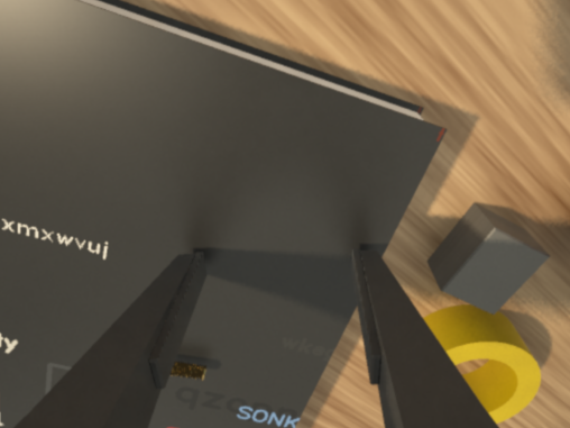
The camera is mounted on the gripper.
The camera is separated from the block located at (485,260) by 123 millimetres.
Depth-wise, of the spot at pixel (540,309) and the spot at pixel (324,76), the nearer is the spot at pixel (324,76).
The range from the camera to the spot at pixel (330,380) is 178 millimetres.
